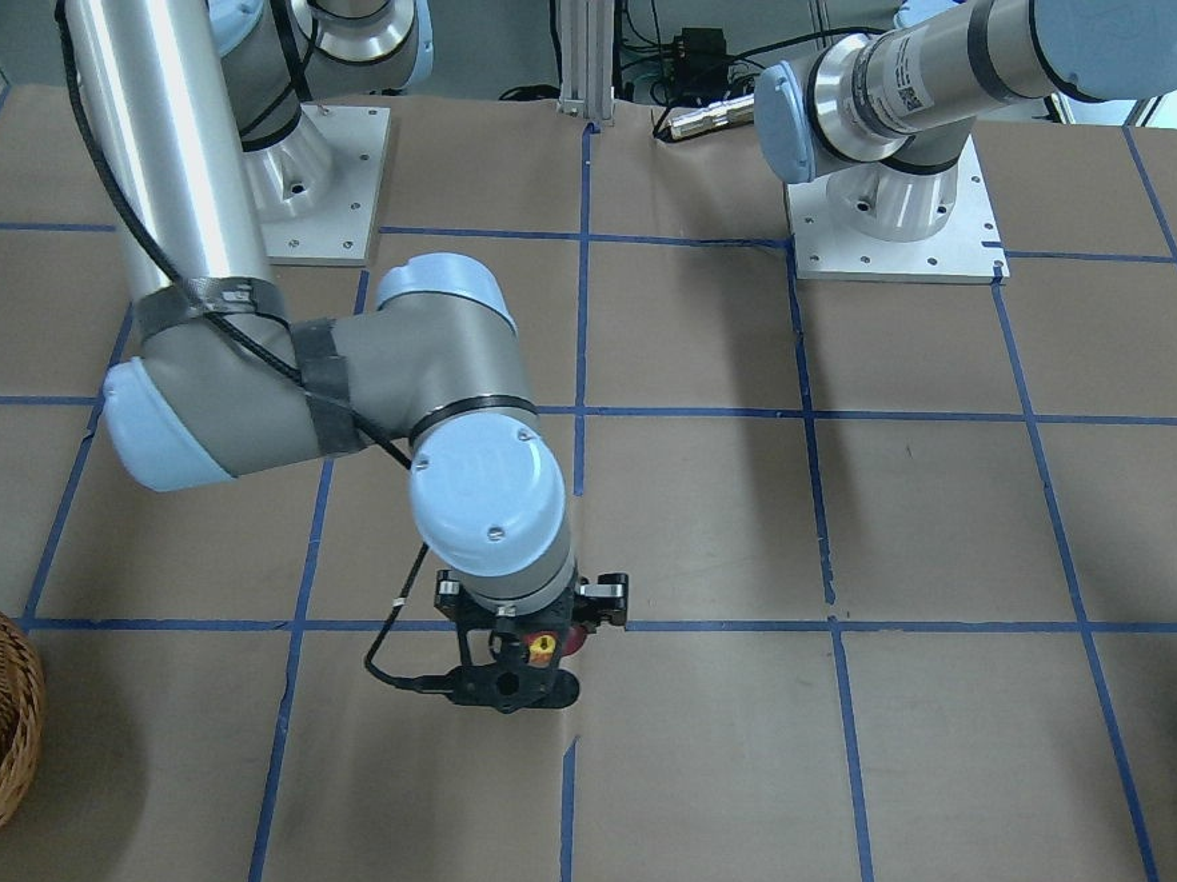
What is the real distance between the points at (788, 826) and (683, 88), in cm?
193.2
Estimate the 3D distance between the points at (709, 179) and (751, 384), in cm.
31.0
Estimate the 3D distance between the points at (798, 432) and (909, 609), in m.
0.215
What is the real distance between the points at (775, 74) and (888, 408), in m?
0.354
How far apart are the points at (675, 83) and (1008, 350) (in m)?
1.505
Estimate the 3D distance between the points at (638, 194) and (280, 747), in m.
0.741
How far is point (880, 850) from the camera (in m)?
0.770
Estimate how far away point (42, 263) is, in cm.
103.9
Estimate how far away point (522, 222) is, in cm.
109.8
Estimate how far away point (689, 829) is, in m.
0.769
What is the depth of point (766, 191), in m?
1.147
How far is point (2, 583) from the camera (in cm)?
84.7
